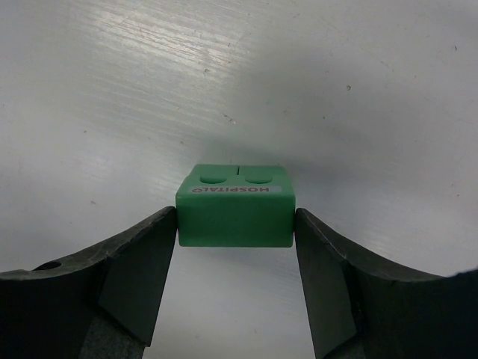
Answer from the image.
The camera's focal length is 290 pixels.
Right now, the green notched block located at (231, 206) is 0.8 cm from the gripper tips.
